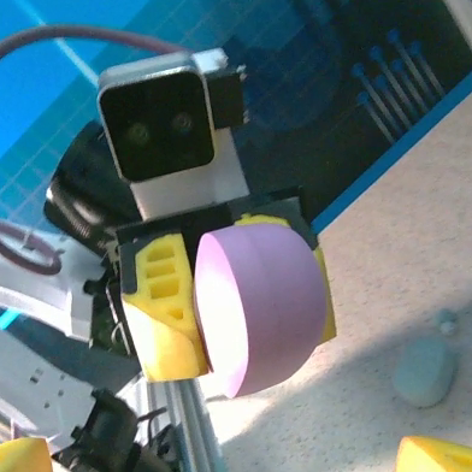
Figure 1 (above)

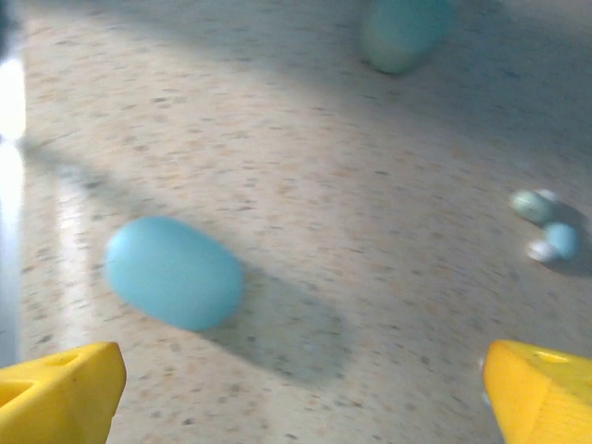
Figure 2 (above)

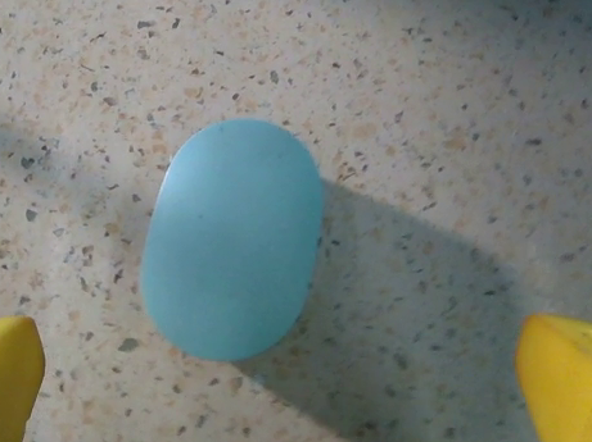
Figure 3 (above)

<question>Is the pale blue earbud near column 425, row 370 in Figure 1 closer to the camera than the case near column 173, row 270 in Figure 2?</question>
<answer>No</answer>
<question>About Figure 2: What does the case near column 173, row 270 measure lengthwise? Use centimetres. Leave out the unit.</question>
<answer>5.9</answer>
